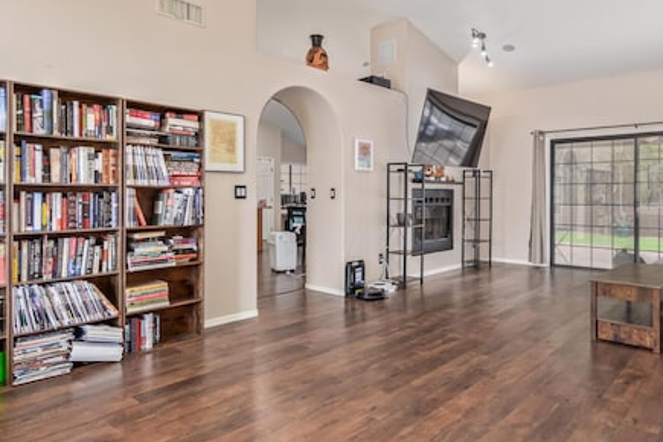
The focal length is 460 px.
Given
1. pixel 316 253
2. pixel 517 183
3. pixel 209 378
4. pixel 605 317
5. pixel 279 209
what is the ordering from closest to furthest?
pixel 209 378, pixel 605 317, pixel 316 253, pixel 517 183, pixel 279 209

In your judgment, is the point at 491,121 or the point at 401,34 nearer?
the point at 401,34

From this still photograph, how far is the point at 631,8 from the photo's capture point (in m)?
4.70

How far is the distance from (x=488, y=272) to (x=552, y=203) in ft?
5.64

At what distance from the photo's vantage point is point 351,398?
2699 millimetres

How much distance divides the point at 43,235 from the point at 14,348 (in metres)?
0.72

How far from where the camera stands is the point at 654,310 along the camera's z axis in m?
3.19

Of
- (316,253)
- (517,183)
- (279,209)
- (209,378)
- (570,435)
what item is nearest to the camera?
(570,435)

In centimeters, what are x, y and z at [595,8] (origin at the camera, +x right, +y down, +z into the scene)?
(299, -241, 483)

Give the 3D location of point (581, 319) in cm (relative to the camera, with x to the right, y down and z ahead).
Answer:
(235, 92, 416)

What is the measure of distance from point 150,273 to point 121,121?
1248mm

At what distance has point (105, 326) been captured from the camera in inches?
137

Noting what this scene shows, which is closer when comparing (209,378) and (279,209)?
(209,378)

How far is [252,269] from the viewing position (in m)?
4.49

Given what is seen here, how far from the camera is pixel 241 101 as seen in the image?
429 centimetres

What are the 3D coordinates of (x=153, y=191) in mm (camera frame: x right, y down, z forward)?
(-1417, -249, 3876)

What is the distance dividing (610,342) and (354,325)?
6.90ft

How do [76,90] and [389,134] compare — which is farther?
[389,134]

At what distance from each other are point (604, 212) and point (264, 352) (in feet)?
19.0

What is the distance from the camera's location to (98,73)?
3.50m

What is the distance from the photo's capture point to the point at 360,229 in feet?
18.5

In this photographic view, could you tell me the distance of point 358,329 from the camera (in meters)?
4.03

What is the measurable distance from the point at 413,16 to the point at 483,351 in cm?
429
